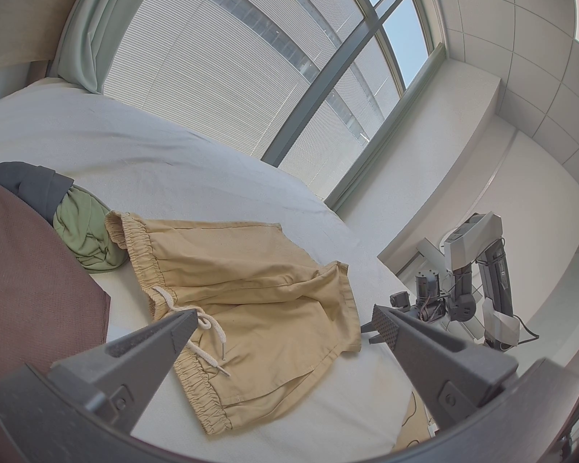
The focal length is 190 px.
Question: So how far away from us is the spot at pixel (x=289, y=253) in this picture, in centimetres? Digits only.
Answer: 50.0

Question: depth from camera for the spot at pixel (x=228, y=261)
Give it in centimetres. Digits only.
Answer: 24.1

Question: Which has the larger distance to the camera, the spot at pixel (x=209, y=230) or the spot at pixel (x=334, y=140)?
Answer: spot at pixel (x=334, y=140)

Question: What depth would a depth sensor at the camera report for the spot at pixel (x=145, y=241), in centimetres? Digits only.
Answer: 18.6

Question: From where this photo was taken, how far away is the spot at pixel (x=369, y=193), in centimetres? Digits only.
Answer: 203.3

